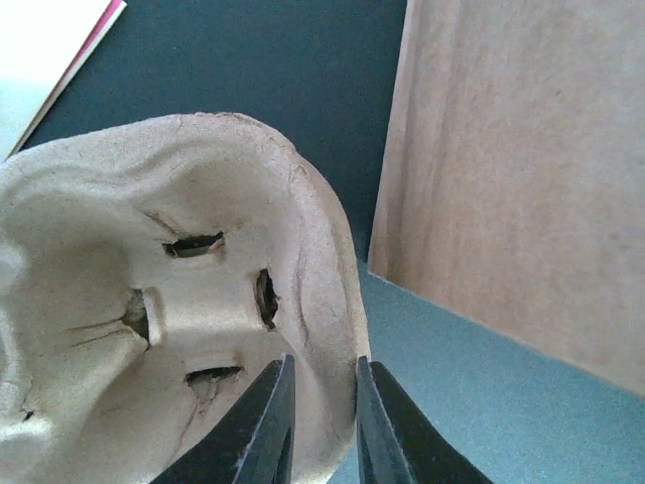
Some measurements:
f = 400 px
The photo places pixel column 375, row 278 at a depth of 6.8 inches.
Taking depth into account, pixel column 111, row 215 and pixel column 177, row 444 are 3.0 inches apart.
The estimated distance from pixel column 82, row 390 to pixel column 375, row 278 is 4.5 inches.
For pixel column 82, row 390 versus pixel column 137, row 51, closer to the camera is pixel column 82, row 390.
Pixel column 21, row 250 sits 4.3 inches from the camera.
